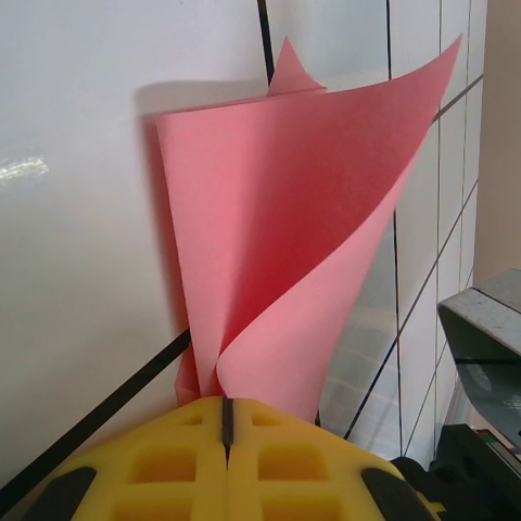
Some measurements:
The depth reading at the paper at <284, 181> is 4 inches.
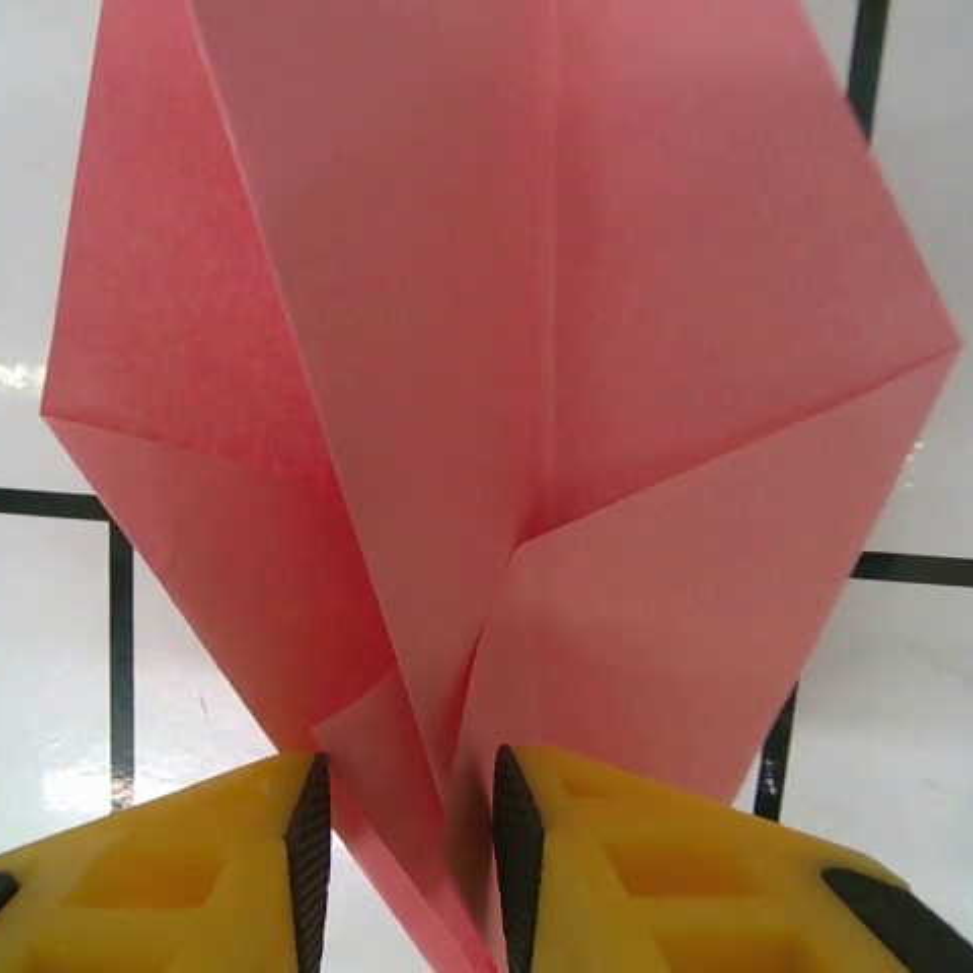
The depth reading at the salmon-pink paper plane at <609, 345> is 4 inches.
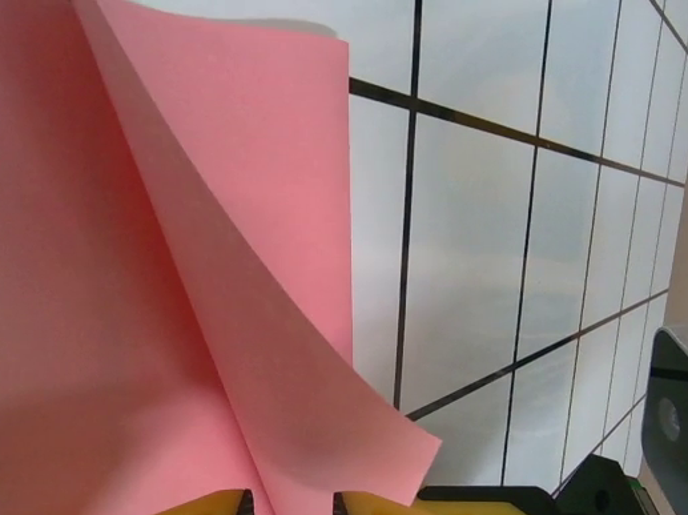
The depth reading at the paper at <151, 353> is 4 inches.
